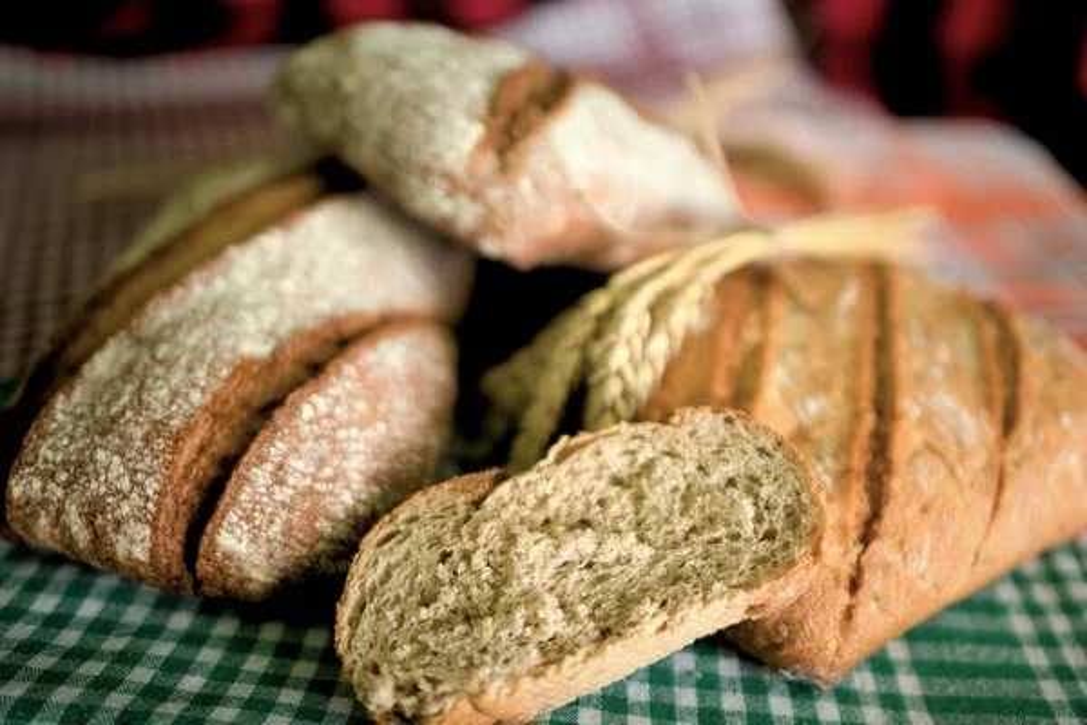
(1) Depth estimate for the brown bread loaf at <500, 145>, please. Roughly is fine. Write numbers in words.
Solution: fifty-eight centimetres
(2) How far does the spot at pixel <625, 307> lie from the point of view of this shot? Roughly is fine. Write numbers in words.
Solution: fifty-six centimetres
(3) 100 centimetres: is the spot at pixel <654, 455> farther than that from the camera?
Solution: no
